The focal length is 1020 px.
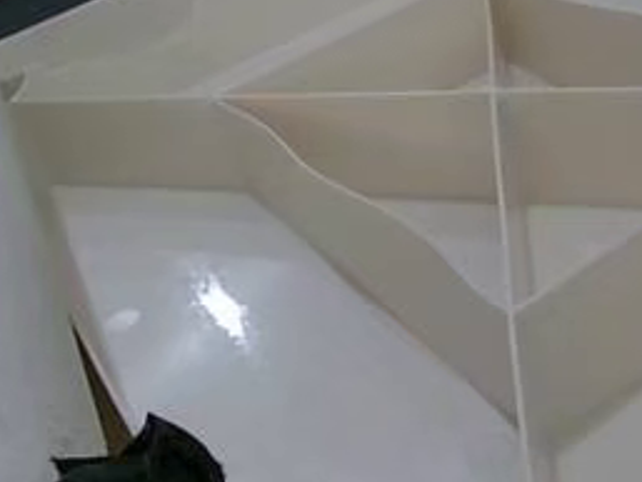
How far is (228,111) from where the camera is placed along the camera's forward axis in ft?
0.93

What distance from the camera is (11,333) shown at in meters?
0.19

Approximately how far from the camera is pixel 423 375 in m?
0.20

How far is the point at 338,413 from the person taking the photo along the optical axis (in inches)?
7.96

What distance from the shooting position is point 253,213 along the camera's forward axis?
287 mm

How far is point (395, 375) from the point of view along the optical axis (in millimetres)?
208

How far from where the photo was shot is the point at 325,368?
0.22 m

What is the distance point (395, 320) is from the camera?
224mm

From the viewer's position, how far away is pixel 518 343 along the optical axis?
0.17 meters
